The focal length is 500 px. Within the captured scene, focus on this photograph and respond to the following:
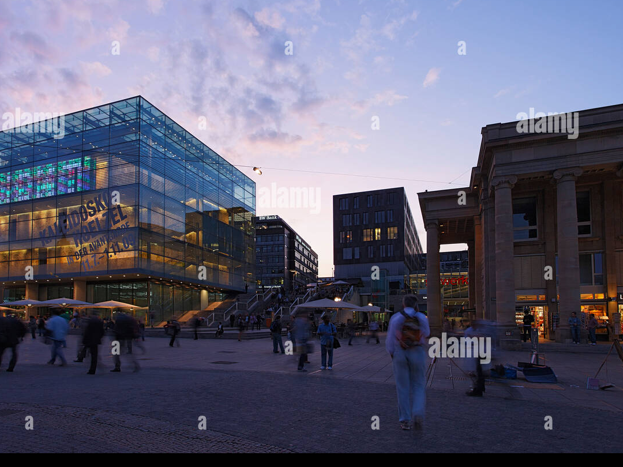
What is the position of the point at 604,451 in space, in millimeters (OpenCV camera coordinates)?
(3587, 2675, 6302)

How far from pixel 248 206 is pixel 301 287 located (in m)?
13.8

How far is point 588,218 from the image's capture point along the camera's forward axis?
30.0 meters

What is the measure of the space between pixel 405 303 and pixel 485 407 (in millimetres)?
3276

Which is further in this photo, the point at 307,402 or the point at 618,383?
the point at 618,383

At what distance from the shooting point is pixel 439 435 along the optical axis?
6.91 m

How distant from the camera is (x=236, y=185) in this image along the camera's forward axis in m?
66.5

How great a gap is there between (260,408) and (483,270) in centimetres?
2763

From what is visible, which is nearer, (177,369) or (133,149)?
(177,369)

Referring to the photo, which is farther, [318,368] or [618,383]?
[318,368]

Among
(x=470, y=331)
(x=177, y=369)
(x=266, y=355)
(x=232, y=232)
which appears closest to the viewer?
(x=470, y=331)

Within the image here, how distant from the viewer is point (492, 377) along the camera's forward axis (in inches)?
463

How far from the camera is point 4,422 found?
7286mm

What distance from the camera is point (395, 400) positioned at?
9865 millimetres

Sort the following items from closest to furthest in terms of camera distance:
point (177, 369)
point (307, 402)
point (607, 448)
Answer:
1. point (607, 448)
2. point (307, 402)
3. point (177, 369)

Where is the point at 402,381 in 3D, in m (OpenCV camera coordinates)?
(1.30, 2.13, 7.25)

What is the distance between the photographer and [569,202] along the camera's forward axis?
25.5 meters

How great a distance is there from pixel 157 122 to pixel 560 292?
39339mm

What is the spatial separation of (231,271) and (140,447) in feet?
192

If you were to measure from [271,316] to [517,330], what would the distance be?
89.6ft

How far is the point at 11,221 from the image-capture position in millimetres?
51023

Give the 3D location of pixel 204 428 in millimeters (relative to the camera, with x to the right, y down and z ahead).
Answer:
(-1525, 2765, 7040)

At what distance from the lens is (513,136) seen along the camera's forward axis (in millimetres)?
26580
